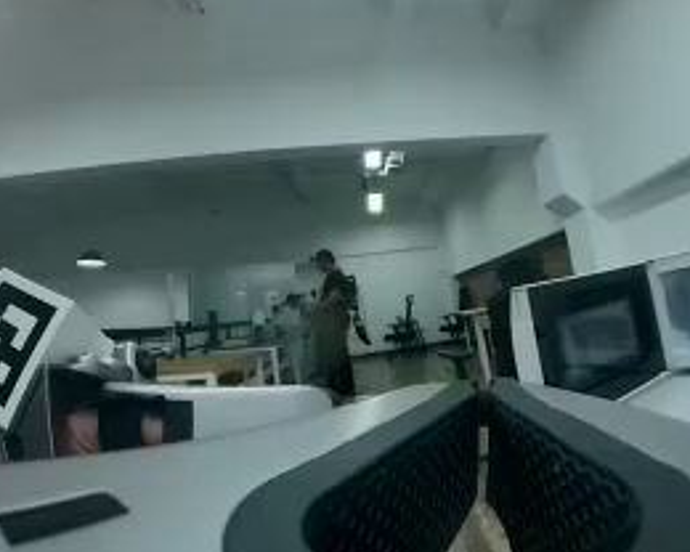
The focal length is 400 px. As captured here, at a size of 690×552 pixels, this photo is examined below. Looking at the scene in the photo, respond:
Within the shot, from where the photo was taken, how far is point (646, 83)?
64.26 inches

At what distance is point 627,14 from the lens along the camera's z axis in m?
1.60

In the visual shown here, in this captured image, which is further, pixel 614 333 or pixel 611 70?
pixel 611 70

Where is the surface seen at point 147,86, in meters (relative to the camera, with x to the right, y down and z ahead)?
(-1.539, -1.304, 2.813)

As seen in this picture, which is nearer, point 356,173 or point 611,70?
point 611,70

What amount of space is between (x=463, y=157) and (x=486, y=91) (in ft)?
6.20

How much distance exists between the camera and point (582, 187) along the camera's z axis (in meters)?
2.54

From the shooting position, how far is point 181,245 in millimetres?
5070

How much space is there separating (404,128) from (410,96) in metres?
0.27

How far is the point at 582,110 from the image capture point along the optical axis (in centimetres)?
231.9

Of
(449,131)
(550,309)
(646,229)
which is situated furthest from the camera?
(449,131)

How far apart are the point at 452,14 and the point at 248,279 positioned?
12.045 feet

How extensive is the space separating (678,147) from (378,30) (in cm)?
234.3

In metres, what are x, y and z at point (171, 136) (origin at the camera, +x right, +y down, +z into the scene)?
(-1.258, -0.912, 2.777)

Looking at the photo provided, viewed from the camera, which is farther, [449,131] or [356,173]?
[356,173]

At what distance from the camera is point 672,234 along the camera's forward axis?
1.83 metres

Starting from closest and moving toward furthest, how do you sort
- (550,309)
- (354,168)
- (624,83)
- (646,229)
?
(550,309) → (624,83) → (646,229) → (354,168)

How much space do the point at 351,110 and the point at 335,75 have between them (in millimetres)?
309

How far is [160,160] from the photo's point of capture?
2.79 metres

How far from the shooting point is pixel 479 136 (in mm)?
2668

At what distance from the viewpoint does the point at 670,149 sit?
158.4 centimetres

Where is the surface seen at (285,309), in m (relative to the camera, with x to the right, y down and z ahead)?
(-0.694, 0.388, 4.931)

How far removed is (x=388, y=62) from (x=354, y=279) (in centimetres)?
266.2
